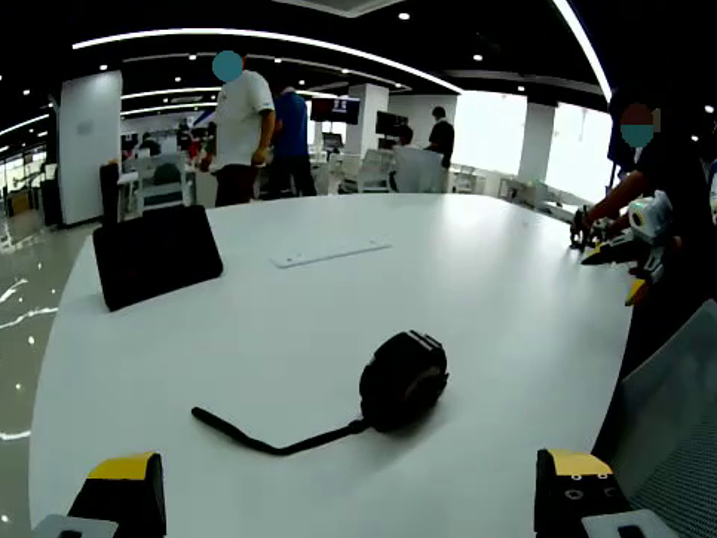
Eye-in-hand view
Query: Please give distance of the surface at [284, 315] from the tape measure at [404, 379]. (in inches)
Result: 9.6 inches
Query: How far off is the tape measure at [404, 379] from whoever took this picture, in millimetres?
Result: 250 millimetres.
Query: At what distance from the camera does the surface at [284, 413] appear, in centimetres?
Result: Approximately 28.1 centimetres.
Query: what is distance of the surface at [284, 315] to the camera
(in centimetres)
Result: Estimated at 44.3 centimetres.
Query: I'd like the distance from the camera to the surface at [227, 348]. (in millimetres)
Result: Looks like 364 millimetres.
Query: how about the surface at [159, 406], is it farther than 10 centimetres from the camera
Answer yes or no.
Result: yes
